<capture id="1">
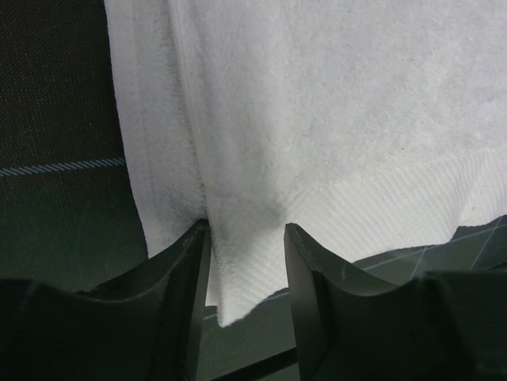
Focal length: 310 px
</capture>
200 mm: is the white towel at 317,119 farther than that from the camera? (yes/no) no
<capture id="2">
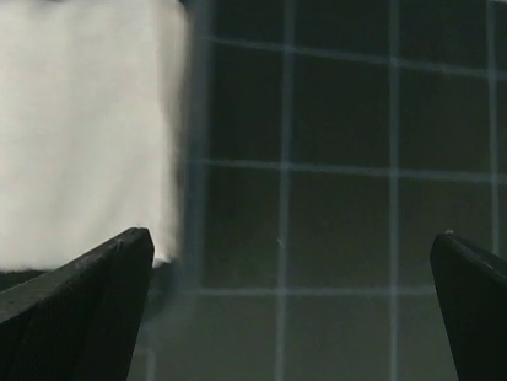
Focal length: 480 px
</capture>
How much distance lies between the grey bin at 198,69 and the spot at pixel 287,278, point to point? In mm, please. about 195 mm
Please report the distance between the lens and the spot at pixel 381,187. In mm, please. about 435 mm
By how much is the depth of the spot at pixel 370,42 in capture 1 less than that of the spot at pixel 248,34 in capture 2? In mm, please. 284 mm
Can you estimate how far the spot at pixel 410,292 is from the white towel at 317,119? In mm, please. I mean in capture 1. about 121 mm
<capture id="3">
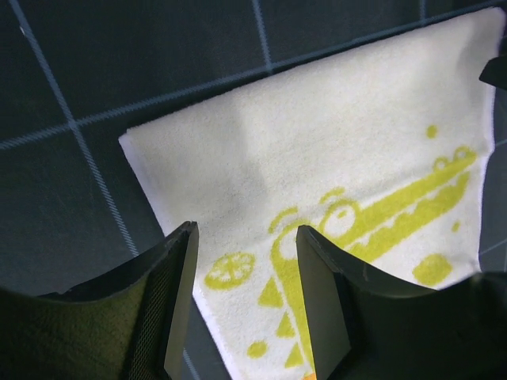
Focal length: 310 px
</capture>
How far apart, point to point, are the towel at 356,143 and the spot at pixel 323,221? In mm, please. about 58 mm
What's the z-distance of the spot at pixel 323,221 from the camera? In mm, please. about 214 mm
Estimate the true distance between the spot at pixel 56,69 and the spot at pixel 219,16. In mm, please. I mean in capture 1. about 57 mm
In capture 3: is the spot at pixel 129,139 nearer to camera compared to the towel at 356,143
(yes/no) yes
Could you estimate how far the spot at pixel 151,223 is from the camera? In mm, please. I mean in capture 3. about 176 mm
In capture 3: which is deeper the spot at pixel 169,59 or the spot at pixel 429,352 the spot at pixel 169,59
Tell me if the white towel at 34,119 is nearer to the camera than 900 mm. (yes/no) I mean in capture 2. yes
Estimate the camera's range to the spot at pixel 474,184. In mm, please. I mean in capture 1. about 222 mm
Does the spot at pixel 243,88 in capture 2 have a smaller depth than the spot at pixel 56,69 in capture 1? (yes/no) no
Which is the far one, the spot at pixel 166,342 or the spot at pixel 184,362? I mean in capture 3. the spot at pixel 184,362
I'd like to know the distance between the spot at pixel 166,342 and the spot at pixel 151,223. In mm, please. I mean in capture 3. about 93 mm
